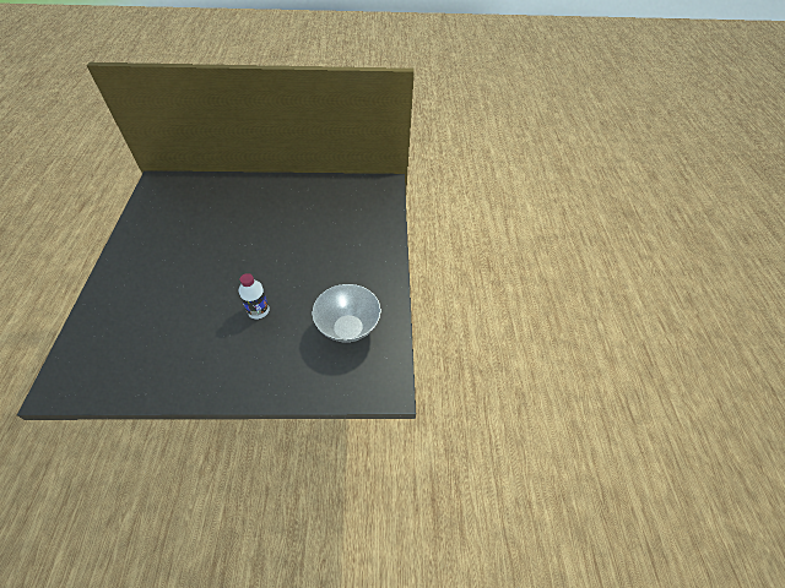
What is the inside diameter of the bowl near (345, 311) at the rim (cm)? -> 15.6 centimeters
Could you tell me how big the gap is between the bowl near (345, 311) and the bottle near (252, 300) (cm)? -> 13.1 centimeters
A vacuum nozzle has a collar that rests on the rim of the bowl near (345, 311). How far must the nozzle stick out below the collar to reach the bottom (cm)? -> 7.0 centimeters
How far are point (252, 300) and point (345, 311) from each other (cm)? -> 22.5 centimeters
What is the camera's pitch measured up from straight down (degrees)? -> 37 deg
